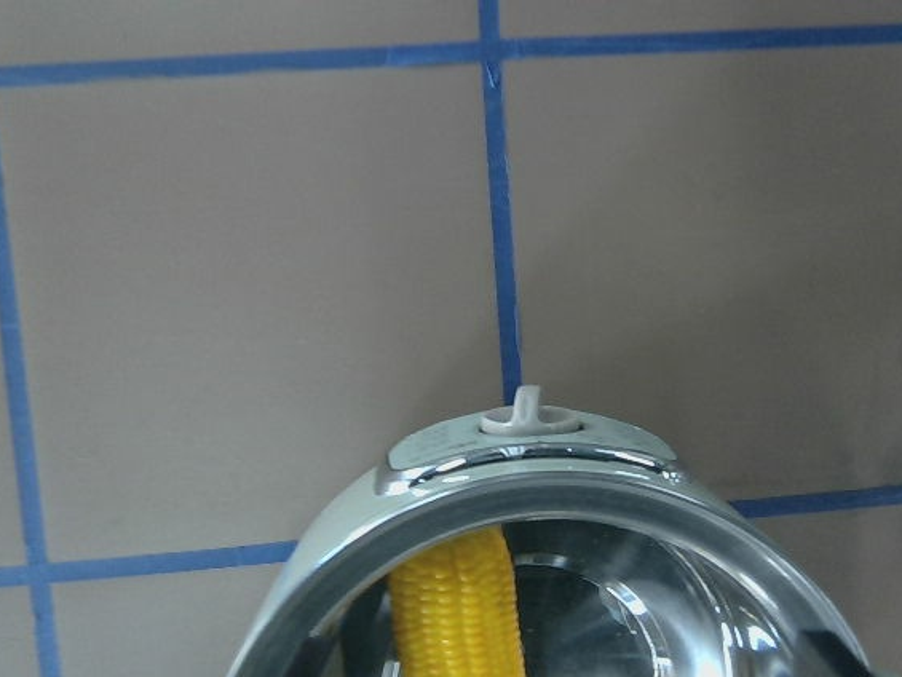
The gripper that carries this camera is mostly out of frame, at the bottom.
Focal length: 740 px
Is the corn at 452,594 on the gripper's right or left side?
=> That's left.
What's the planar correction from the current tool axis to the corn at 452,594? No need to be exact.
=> Shift 3 cm left and 3 cm down.
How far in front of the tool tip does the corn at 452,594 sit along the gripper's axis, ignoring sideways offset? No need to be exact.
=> 11 cm from the fingertips.
